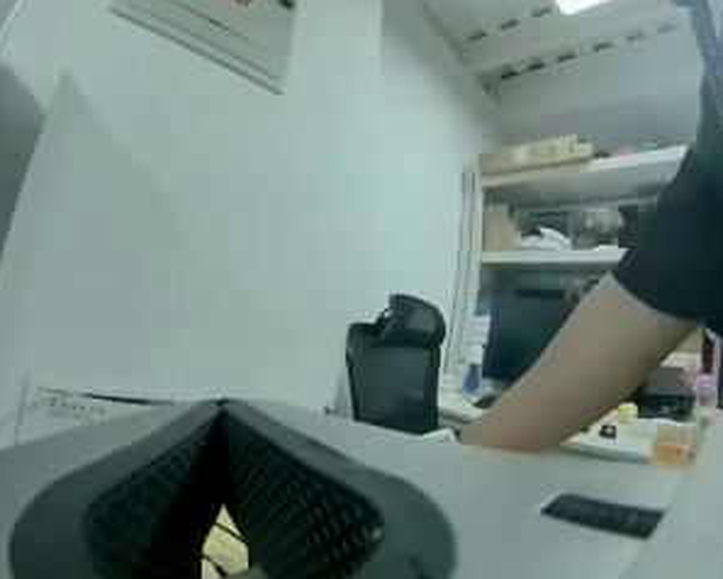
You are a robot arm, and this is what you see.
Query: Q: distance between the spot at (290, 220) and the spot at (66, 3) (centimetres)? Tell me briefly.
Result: The estimated distance from the spot at (66, 3) to the spot at (290, 220) is 72.8 cm.
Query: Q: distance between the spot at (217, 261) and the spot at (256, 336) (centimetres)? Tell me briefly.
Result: The estimated distance from the spot at (256, 336) to the spot at (217, 261) is 21.4 cm.
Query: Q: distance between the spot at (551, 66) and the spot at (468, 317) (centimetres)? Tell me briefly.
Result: The estimated distance from the spot at (468, 317) to the spot at (551, 66) is 192.9 cm.
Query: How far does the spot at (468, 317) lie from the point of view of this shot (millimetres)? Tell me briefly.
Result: The distance from the camera to the spot at (468, 317) is 2077 mm.
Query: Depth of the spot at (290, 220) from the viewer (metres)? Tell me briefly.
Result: Relative to the camera, the spot at (290, 220) sits at a depth of 0.912 m.
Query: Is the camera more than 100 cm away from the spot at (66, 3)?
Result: no
